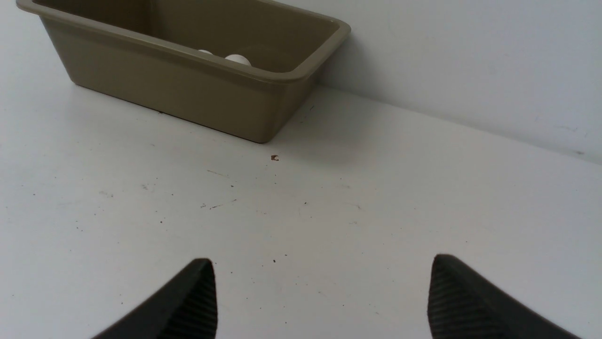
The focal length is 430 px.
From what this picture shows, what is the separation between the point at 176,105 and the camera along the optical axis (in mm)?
445

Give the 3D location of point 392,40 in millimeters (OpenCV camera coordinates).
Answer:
(104, -175, 547)

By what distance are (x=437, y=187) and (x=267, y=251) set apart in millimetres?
202

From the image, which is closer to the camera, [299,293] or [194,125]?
[299,293]

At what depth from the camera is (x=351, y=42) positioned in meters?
0.563

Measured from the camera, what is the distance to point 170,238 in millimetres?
328

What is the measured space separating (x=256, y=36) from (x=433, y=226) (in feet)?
1.151

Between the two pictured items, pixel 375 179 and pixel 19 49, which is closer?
pixel 375 179

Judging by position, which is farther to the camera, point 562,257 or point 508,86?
point 508,86

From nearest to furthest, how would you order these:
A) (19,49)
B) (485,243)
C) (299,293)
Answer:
(299,293)
(485,243)
(19,49)

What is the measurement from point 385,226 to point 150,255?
0.195 metres

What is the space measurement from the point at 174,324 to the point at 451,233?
335 millimetres

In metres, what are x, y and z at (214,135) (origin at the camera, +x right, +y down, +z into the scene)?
(-0.100, -0.043, 0.445)

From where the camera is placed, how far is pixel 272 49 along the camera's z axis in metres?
0.575

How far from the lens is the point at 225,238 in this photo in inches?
13.23

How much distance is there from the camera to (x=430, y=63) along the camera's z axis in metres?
0.549

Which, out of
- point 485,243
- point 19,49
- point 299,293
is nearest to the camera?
point 299,293

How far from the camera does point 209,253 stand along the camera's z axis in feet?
1.057

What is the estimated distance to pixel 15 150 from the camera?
0.382 metres

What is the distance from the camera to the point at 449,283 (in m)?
0.104

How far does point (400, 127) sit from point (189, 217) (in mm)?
294

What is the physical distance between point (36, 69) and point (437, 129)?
0.482m

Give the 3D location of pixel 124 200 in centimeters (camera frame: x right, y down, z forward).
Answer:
(-15.3, 1.9, 35.3)
